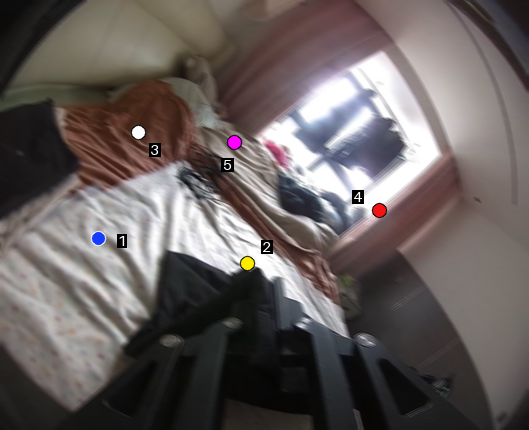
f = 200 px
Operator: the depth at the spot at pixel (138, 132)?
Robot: 0.63m, roughly.
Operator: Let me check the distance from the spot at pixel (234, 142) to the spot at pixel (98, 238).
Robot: 1.17m or so.
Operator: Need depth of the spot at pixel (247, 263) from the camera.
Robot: Roughly 0.76m from the viewpoint.
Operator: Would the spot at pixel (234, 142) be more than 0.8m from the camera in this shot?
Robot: yes
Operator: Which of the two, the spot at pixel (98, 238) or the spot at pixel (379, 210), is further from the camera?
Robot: Probably the spot at pixel (379, 210).
